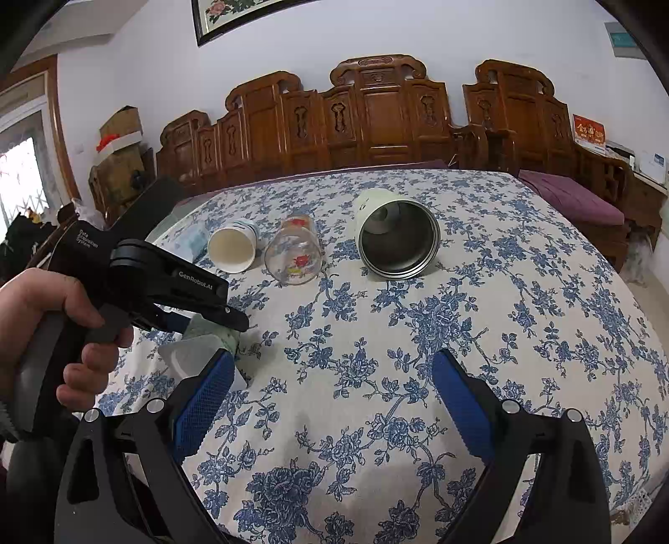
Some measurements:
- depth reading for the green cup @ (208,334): 18.4 cm
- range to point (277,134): 131.6 cm
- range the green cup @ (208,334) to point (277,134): 147.3 cm
